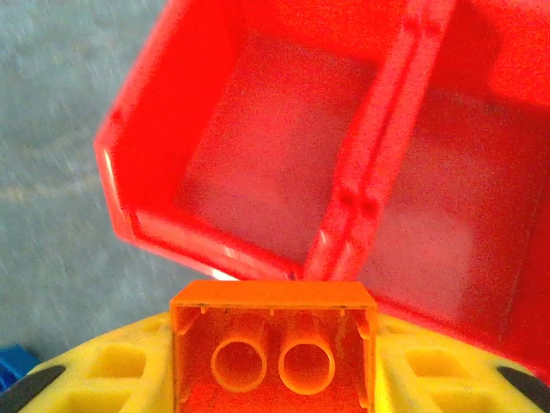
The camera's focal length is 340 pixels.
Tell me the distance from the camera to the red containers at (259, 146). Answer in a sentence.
The red containers at (259, 146) sit 0.227 meters from the camera.
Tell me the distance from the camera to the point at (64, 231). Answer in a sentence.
The point at (64, 231) sits 0.230 meters from the camera.
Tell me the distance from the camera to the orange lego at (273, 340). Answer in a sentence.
The orange lego at (273, 340) sits 0.085 meters from the camera.
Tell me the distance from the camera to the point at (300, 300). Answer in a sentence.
The point at (300, 300) sits 0.080 meters from the camera.
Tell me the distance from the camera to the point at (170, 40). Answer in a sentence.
The point at (170, 40) sits 0.164 meters from the camera.
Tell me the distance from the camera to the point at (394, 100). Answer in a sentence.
The point at (394, 100) sits 0.147 meters from the camera.
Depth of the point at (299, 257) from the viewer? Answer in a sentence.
The point at (299, 257) lies at roughly 0.212 meters from the camera.
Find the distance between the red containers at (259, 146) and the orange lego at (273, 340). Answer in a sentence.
The Euclidean distance from the red containers at (259, 146) to the orange lego at (273, 340) measures 0.160 meters.
